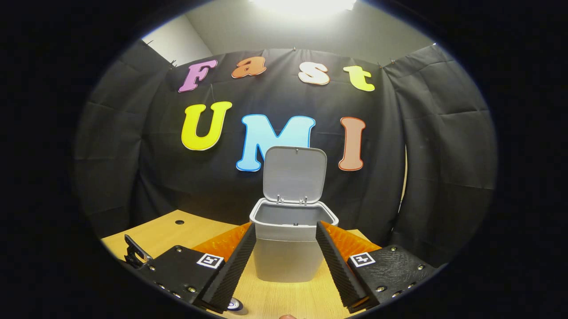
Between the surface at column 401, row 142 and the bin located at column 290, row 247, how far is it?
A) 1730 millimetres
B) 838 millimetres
B

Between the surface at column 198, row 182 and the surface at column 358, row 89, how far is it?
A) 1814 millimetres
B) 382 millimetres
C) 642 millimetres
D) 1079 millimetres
D

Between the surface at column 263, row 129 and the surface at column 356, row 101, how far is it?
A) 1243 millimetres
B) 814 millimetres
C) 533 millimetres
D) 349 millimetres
C

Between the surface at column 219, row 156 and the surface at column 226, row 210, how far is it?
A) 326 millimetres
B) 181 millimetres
A

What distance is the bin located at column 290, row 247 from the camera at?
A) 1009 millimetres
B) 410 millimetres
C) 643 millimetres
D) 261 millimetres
D

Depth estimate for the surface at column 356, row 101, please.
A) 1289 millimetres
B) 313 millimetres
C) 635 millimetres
C

